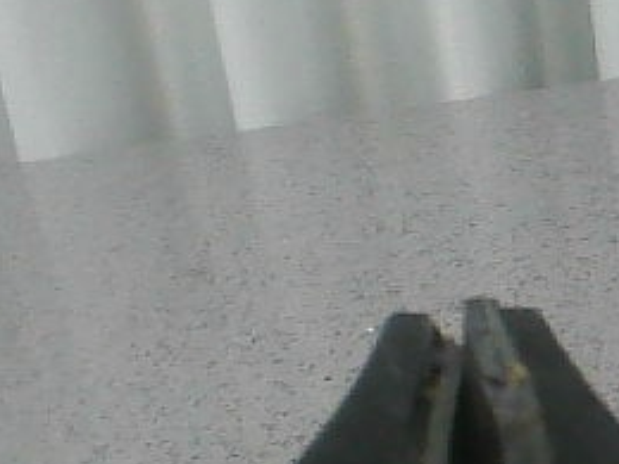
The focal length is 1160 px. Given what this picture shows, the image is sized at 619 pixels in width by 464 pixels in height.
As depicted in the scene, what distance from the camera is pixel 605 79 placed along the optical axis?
0.692m

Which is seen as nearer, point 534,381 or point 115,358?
point 534,381

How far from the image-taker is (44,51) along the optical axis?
2.448 feet

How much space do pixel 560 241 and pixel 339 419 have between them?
0.380 meters

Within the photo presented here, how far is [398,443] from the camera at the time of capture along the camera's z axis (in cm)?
9.2

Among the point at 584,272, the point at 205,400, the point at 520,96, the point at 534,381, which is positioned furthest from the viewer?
the point at 520,96

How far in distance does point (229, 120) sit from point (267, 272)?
0.271 metres

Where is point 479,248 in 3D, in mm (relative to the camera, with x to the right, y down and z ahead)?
(69, 7, 476)

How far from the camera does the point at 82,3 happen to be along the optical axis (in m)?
0.743

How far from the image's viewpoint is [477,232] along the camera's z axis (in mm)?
494

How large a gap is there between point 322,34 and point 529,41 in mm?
130

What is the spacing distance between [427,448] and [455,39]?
2.043ft

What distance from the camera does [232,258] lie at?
52.9 cm

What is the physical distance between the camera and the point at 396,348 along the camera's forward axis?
11.1 centimetres

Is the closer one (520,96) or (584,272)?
(584,272)

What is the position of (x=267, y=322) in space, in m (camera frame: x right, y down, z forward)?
(-0.015, 0.034, 0.452)

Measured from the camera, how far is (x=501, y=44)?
0.702 meters

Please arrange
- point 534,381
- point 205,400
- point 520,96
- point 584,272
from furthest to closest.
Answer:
point 520,96
point 584,272
point 205,400
point 534,381

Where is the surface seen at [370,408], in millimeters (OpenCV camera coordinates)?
(5, 15, 99)

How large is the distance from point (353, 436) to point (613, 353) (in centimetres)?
29.0

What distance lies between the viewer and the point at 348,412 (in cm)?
9.9

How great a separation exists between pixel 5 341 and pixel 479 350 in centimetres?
40.4
